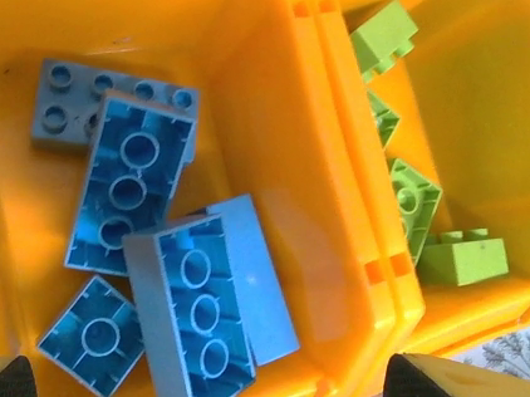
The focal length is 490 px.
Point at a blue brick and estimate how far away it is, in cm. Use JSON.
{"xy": [141, 138], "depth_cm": 17.1}
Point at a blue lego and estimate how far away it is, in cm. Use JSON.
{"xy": [93, 342], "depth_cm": 17.5}
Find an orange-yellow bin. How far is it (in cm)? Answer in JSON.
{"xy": [191, 0], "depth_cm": 18.7}
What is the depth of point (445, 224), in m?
0.261
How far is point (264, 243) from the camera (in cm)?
19.0
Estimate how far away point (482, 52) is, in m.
0.227
